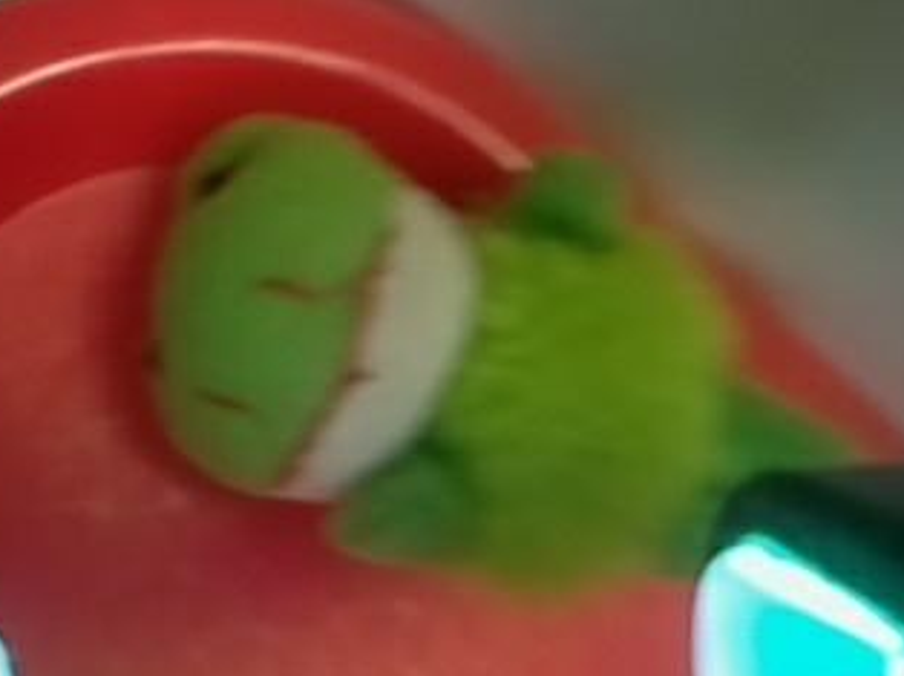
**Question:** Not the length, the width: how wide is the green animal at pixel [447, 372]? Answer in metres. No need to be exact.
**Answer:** 0.04 m.

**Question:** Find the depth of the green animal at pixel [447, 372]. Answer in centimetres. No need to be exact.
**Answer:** 9 cm.

